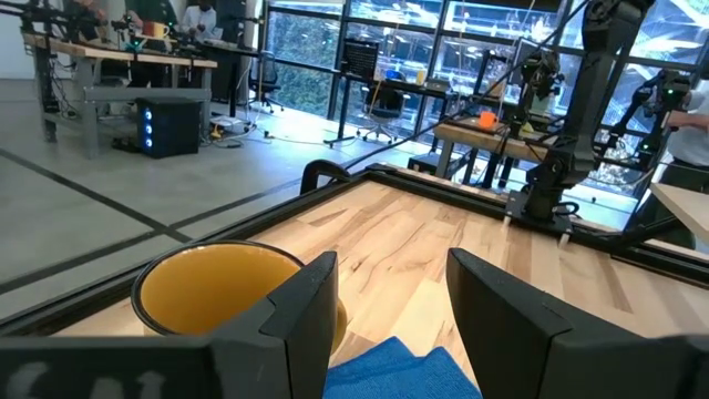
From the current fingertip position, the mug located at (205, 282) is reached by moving 0.128m left, 0.095m down and 0.141m forward.
